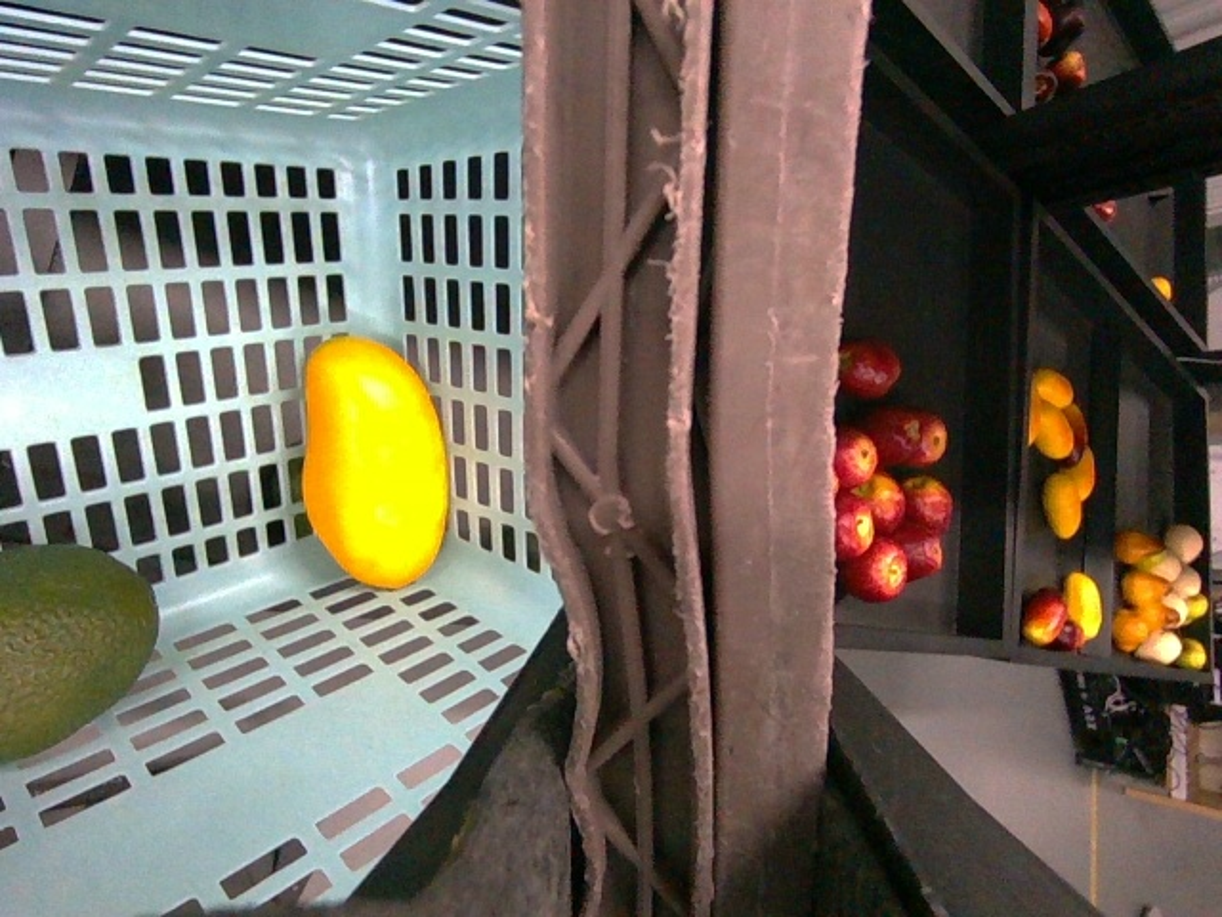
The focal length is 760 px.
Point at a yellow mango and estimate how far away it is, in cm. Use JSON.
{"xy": [377, 461], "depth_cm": 31.2}
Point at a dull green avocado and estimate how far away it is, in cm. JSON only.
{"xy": [58, 652], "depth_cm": 22.9}
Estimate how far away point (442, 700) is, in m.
0.279
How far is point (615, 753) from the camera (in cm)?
7.5
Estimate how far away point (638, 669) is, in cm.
7.3
